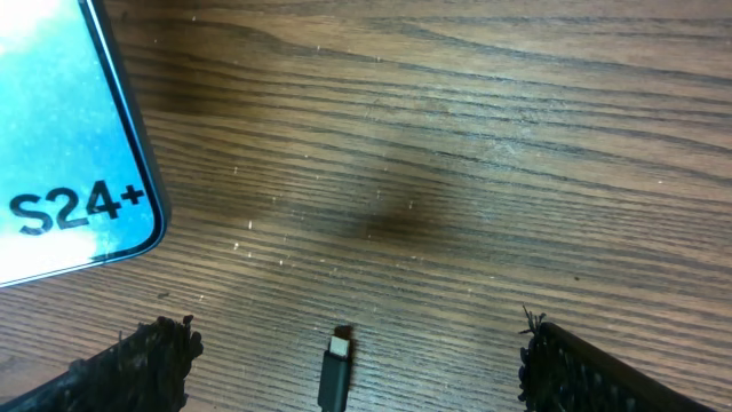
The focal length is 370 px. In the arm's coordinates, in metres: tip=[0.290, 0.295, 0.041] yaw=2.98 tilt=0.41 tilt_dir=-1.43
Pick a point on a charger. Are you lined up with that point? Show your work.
Charger: at (335, 375)
Spot straight below the gripper: (380, 290)
Gap right in the image ≈ -0.016 m
Gap up in the image ≈ -0.033 m
Image right, in the arm's axes = (cos(yaw), sin(yaw)) = (cos(2.98), sin(2.98)) = (-0.987, 0.161)
Image up, in the arm's axes = (-sin(yaw), cos(yaw)) = (-0.161, -0.987)
Move = gap right × image right + gap up × image up = -0.016 × (-0.987, 0.161) + (-0.033) × (-0.161, -0.987) = (0.021, 0.030) m
New position = tip + move = (0.290, 0.295) + (0.021, 0.030) = (0.311, 0.325) m
Distance to move = √(0.021² + 0.030²) = 0.037 m
Lined up (within 0.02 m)? 0.037 ≥ 0.02, so no
